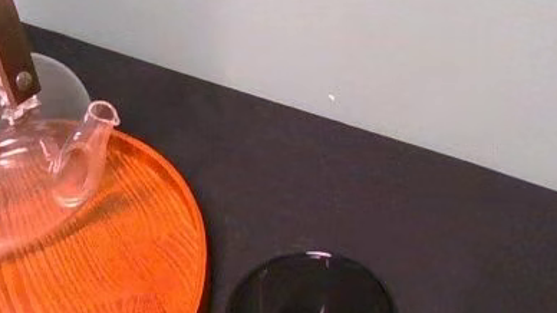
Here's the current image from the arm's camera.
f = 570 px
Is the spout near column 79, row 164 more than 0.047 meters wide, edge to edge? No.
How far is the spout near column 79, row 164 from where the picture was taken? 30.1 centimeters.
